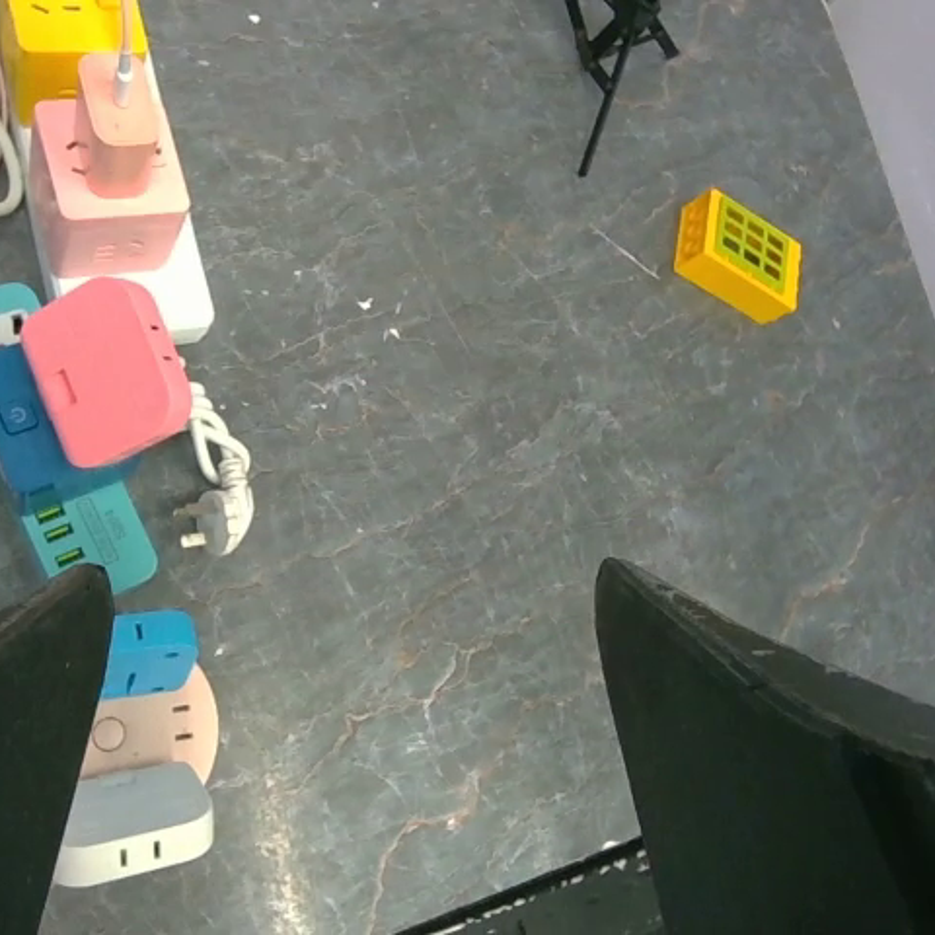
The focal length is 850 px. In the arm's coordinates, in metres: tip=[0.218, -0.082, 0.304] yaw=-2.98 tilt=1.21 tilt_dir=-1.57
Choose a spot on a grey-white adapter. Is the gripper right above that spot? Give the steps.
Grey-white adapter: pixel (135, 828)
Going straight down, the gripper lands at: (138, 663)
Error right in the picture ≈ 0.002 m
Error up in the picture ≈ -0.063 m
Picture right, in the arm's axes = (cos(yaw), sin(yaw)) = (cos(-2.98), sin(-2.98)) = (-0.987, -0.161)
Picture up, in the arm's axes = (-sin(yaw), cos(yaw)) = (0.161, -0.987)
Move = error right × picture right + error up × picture up = 0.002 × (-0.987, -0.161) + (-0.063) × (0.161, -0.987) = (-0.012, 0.062) m
Target = tip + move = (0.218, -0.082) + (-0.012, 0.062) = (0.206, -0.020) m
Length of the move = √((-0.012)² + 0.062²) = 0.063 m
Lined up (within 0.02 m)? 0.063 ≥ 0.02, so no
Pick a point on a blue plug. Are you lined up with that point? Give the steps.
Blue plug: pixel (149, 653)
Going straight down, the gripper lands at: (138, 663)
Error right in the picture ≈ 0.004 m
Error up in the picture ≈ 0.003 m
Picture right, in the arm's axes = (cos(yaw), sin(yaw)) = (cos(-2.98), sin(-2.98)) = (-0.987, -0.161)
Picture up, in the arm's axes = (-sin(yaw), cos(yaw)) = (0.161, -0.987)
Move = error right × picture right + error up × picture up = 0.004 × (-0.987, -0.161) + 0.003 × (0.161, -0.987) = (-0.003, -0.004) m
Target = tip + move = (0.218, -0.082) + (-0.003, -0.004) = (0.215, -0.086) m
Length of the move = √((-0.003)² + (-0.004)²) = 0.005 m
Lined up (within 0.02 m)? 0.005 < 0.02, so yes
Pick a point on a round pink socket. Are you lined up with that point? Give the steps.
Round pink socket: pixel (152, 733)
Going straight down, the gripper lands at: (138, 663)
Error right in the picture ≈ 0.016 m
Error up in the picture ≈ -0.028 m
Picture right, in the arm's axes = (cos(yaw), sin(yaw)) = (cos(-2.98), sin(-2.98)) = (-0.987, -0.161)
Picture up, in the arm's axes = (-sin(yaw), cos(yaw)) = (0.161, -0.987)
Move = error right × picture right + error up × picture up = 0.016 × (-0.987, -0.161) + (-0.028) × (0.161, -0.987) = (-0.020, 0.025) m
Target = tip + move = (0.218, -0.082) + (-0.020, 0.025) = (0.198, -0.057) m
Length of the move = √((-0.020)² + 0.025²) = 0.032 m
Lined up (within 0.02 m)? 0.032 ≥ 0.02, so no
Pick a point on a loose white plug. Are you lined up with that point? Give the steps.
Loose white plug: pixel (213, 517)
Going straight down, the gripper lands at: (138, 663)
Error right in the picture ≈ 0.042 m
Error up in the picture ≈ 0.077 m
Picture right, in the arm's axes = (cos(yaw), sin(yaw)) = (cos(-2.98), sin(-2.98)) = (-0.987, -0.161)
Picture up, in the arm's axes = (-sin(yaw), cos(yaw)) = (0.161, -0.987)
Move = error right × picture right + error up × picture up = 0.042 × (-0.987, -0.161) + 0.077 × (0.161, -0.987) = (-0.029, -0.083) m
Target = tip + move = (0.218, -0.082) + (-0.029, -0.083) = (0.189, -0.165) m
Length of the move = √((-0.029)² + (-0.083)²) = 0.088 m
Lined up (within 0.02 m)? 0.088 ≥ 0.02, so no
